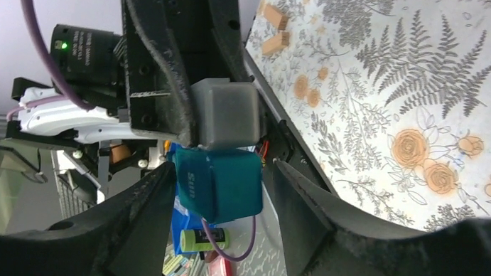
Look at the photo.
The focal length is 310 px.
jaw tip to the teal box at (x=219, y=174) distance - 30 mm.
